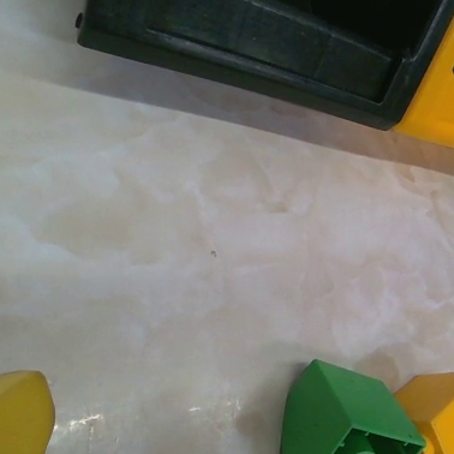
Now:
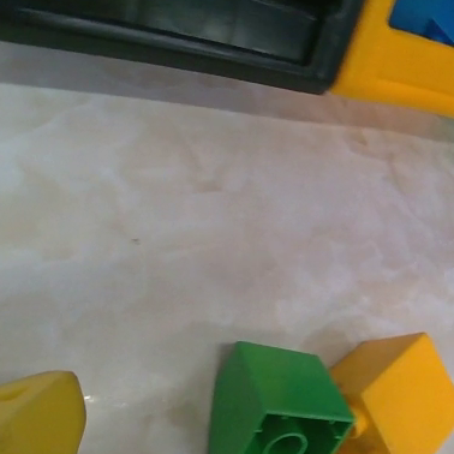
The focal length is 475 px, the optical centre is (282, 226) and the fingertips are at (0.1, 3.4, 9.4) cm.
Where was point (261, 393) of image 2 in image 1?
[347, 408]
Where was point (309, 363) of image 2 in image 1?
[378, 387]
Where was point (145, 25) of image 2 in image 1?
[245, 54]
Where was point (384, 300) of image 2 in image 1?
[428, 331]
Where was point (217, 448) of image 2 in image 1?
out of view
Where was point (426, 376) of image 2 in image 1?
out of view
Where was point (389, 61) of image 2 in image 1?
[450, 105]
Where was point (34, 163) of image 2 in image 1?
[128, 172]
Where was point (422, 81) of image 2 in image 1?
out of view
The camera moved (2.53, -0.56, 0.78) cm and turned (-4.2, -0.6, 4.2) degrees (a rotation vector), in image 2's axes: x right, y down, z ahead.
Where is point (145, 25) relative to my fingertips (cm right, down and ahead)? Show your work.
Match in image 1: (245, 54)
Lens distortion: small
With the camera's turn undone = (245, 54) rotated by (4.2, 0.6, -4.2) degrees = (235, 17)
Shift in x = 235 - 145 = 90 px
Pixels from centre = 235 - 282 = -47 px
Depth = (focal length * move right - pixels from centre * move ahead) / shift = (475 * 2.53 - (-47) * 0.78) / 90 = (1201.75 - (-36.66)) / 90 = 1238.41 / 90 = 13.8 cm
Right of the camera = (x - centre x) * depth / focal length = (145 - 282) * 13.8 / 475 = -4.0 cm
Down from the camera = (y - centre y) * depth / focal length = (25 - 226) * 13.8 / 475 = -5.8 cm
From the fingertips = (right, down, depth) - fingertips = (-4.0, -5.8, 13.8) - (0.1, 3.4, 9.4) = (-4.1, -9.2, 4.4) cm
Between the fingers? no
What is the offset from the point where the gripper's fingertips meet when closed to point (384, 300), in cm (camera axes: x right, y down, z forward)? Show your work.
Match in image 1: (428, 331)
Lens distortion: small
With the camera's turn undone = (428, 331) rotated by (4.2, 0.6, -4.2) degrees = (438, 284)
Shift in x = 438 - 384 = 54 px
Pixels from centre = 438 - 282 = 156 px
Depth = (focal length * move right - pixels from centre * move ahead) / shift = (475 * 2.53 - 156 * 0.78) / 54 = (1201.75 - 121.68) / 54 = 1080.07 / 54 = 20.0 cm
Right of the camera = (x - centre x) * depth / focal length = (384 - 282) * 20.0 / 475 = 4.3 cm
Down from the camera = (y - centre y) * depth / focal length = (300 - 226) * 20.0 / 475 = 3.1 cm
From the fingertips = (right, down, depth) - fingertips = (4.3, 3.1, 20.0) - (0.1, 3.4, 9.4) = (4.2, -0.3, 10.6) cm
Between the fingers? no
